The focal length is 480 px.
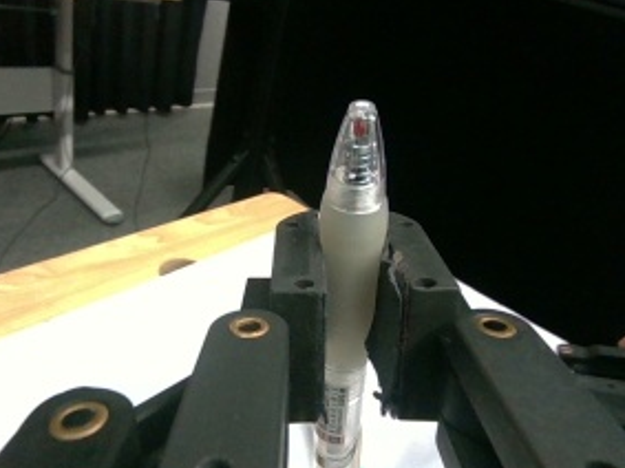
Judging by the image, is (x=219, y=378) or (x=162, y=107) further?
(x=162, y=107)

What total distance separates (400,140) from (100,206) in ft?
3.293

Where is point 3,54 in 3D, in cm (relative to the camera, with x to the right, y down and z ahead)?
(-116.4, -67.8, 176.0)

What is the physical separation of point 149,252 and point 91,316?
13.4 centimetres

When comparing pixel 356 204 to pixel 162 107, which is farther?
pixel 162 107

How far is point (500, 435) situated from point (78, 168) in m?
2.012

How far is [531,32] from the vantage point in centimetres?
104.8

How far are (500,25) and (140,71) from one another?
5.867ft

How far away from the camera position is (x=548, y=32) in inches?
40.51

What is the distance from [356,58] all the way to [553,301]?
792 millimetres

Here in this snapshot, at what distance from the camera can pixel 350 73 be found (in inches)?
52.28

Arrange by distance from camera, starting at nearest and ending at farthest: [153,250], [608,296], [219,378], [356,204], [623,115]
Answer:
[219,378]
[356,204]
[153,250]
[623,115]
[608,296]

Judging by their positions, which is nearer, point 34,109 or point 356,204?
point 356,204

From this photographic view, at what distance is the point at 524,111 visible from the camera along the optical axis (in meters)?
1.087

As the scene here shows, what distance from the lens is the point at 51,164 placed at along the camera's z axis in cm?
172.6

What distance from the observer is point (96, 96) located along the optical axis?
7.228ft

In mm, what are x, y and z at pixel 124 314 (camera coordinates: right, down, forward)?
(-159, 68, 401)

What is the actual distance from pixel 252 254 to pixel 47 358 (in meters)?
0.235

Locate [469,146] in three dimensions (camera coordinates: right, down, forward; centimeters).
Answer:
(37.8, -21.1, 117.3)

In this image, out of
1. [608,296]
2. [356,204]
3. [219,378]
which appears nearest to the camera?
[219,378]

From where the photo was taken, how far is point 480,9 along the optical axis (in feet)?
3.596

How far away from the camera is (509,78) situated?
1.092 m

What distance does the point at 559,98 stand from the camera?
41.03 inches
